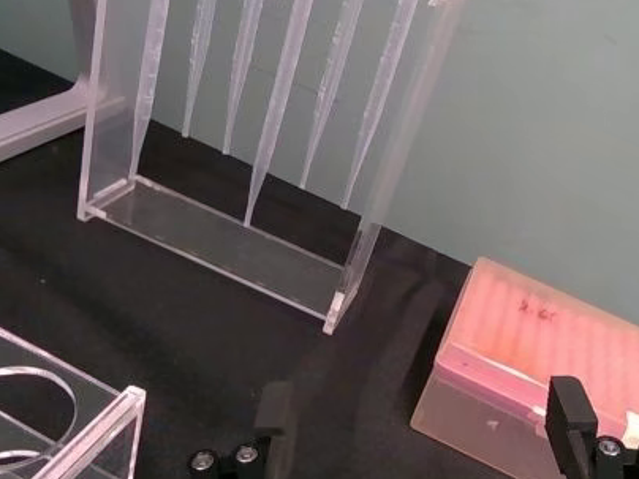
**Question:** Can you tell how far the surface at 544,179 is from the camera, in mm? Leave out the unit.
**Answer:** 681

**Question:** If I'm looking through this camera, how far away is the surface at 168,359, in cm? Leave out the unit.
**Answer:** 29.0

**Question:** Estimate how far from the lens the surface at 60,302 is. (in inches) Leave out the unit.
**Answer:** 12.0

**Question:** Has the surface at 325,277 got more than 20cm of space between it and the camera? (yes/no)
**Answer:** Yes

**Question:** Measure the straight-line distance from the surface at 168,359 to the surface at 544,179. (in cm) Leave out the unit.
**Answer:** 52.1

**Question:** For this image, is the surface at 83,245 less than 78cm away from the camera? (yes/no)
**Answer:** Yes

